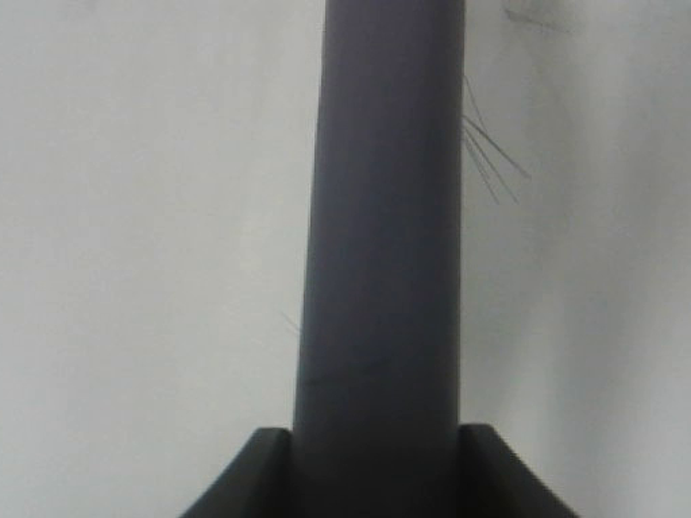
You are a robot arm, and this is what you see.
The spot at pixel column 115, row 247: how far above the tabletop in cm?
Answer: roughly 0.0 cm
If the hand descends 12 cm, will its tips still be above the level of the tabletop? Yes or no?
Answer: yes
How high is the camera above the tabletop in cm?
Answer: roughly 28.9 cm
